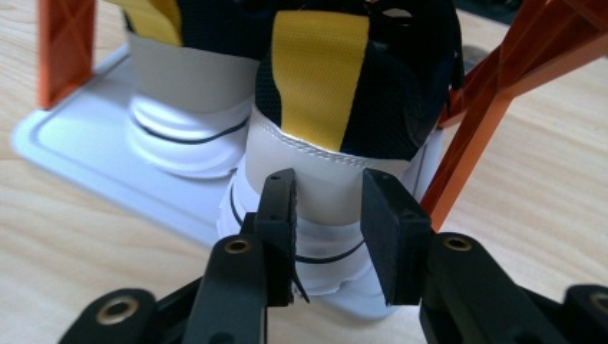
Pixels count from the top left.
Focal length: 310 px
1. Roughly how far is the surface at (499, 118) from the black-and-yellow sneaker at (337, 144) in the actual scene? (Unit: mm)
Approx. 80 mm.
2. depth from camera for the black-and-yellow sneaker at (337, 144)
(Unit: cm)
Approx. 9.2 cm.
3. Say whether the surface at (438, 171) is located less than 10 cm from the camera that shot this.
Nope.
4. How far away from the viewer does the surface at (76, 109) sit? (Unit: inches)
Approx. 7.9 in.
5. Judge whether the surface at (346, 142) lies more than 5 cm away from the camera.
Yep.
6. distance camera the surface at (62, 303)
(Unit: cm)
Approx. 14.6 cm.
